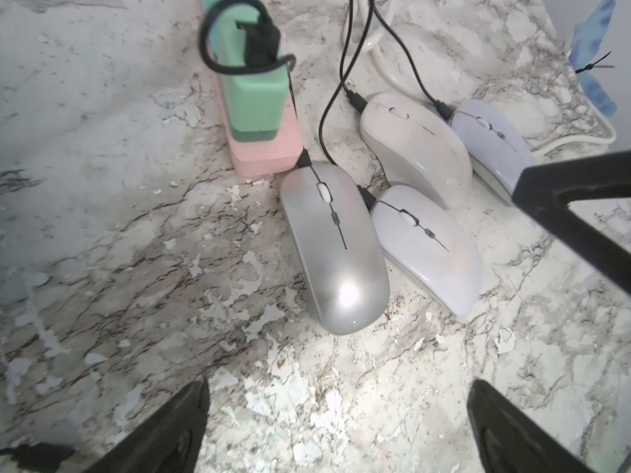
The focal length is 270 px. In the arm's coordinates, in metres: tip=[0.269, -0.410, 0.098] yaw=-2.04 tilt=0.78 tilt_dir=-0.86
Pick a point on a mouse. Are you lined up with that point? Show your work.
Mouse: pixel (333, 233)
Where the gripper would land if lowered vertically: (287, 355)
Gap right in the image ≈ 0.022 m
Gap up in the image ≈ 0.070 m
Image right, in the arm's axes = (cos(yaw), sin(yaw)) = (cos(-2.04), sin(-2.04)) = (-0.452, -0.892)
Image up, in the arm's axes = (-sin(yaw), cos(yaw)) = (0.892, -0.452)
Move = gap right · image right + gap up · image up = 0.022 · (-0.452, -0.892) + 0.070 · (0.892, -0.452) = (0.052, -0.051) m
Target = tip + move = (0.269, -0.410) + (0.052, -0.051) = (0.321, -0.461) m
Length of the move = √(0.052² + (-0.051)²) = 0.073 m
Lined up (within 0.02 m)? 0.073 ≥ 0.02, so no
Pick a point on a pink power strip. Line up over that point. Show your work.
Pink power strip: pixel (260, 158)
Where the gripper would land if lowered vertically: (287, 355)
Gap right in the image ≈ -0.027 m
Gap up in the image ≈ 0.110 m
Image right, in the arm's axes = (cos(yaw), sin(yaw)) = (cos(-2.04), sin(-2.04)) = (-0.452, -0.892)
Image up, in the arm's axes = (-sin(yaw), cos(yaw)) = (0.892, -0.452)
Move = gap right · image right + gap up · image up = -0.027 · (-0.452, -0.892) + 0.110 · (0.892, -0.452) = (0.110, -0.026) m
Target = tip + move = (0.269, -0.410) + (0.110, -0.026) = (0.379, -0.436) m
Length of the move = √(0.110² + (-0.026)²) = 0.113 m
Lined up before moving (within 0.02 m)? 0.113 ≥ 0.02, so no
